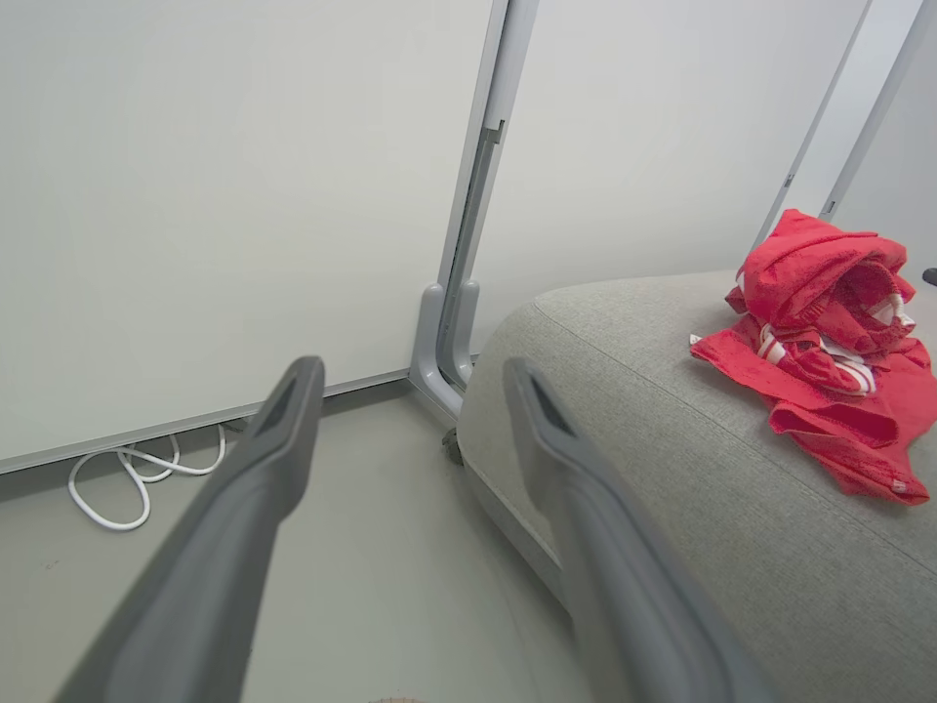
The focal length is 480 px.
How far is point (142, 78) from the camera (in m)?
0.439
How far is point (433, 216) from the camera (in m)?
0.712
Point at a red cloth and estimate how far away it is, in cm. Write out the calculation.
Position in the image: (818, 348)
Opposite edges: (746, 259), (933, 422)
Size in the image = sqrt((933 - 746)**2 + (422 - 259)**2) = 248 px
Physical size ~ 18.2 cm
Distance = focal length * physical size / size in the image = 480 * 18.2 / 248 = 35.2 cm
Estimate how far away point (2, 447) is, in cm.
52.1
